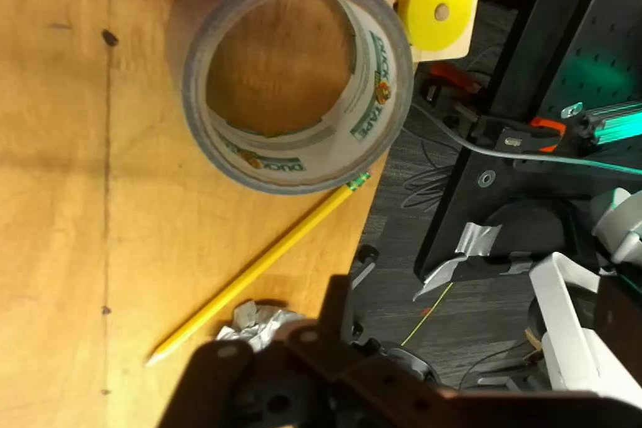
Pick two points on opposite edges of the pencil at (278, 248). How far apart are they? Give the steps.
True size ≈ 17.7 cm
Edge pixels: (146, 365), (365, 172)
Size in pixels = √((365 - 146)² + (365 - 172)²) = 292 px
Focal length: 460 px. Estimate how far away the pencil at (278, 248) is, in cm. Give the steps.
Depth = focal length · true size / size in pixels = 460 · 17.7 / 292 = 27.9 cm
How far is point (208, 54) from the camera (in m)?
0.155
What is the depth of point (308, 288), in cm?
31.1
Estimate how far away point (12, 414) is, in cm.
25.8
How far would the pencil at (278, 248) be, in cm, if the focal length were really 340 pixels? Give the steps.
Depth = focal length · true size / size in pixels = 340 · 17.7 / 292 = 20.6 cm
